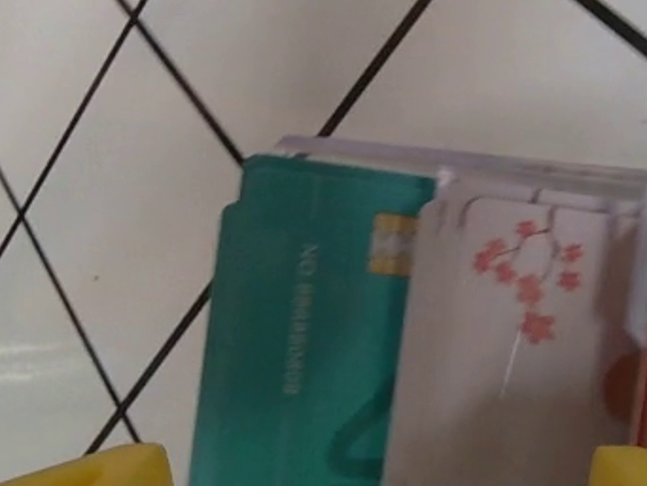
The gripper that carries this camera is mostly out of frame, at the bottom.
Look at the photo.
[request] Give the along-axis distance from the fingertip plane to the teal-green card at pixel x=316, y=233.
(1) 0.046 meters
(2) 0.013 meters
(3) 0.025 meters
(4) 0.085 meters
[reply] 1
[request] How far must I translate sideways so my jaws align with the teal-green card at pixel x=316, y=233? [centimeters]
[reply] left 1.1 centimeters
